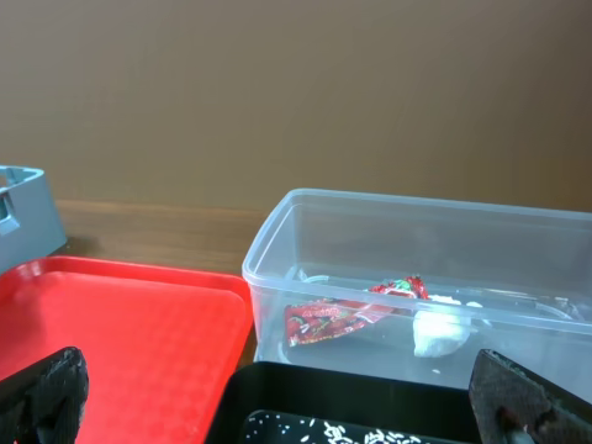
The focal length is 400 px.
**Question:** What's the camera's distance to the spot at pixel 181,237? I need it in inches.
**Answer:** 21.8 in

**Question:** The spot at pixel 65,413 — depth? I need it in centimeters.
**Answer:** 8.4 cm

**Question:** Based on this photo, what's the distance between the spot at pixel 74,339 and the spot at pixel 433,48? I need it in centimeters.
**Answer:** 52.9 cm

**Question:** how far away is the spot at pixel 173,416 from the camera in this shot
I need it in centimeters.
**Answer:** 29.3 cm

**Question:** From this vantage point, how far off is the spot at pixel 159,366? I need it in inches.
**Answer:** 13.2 in

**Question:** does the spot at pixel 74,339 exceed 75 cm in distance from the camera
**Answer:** nope

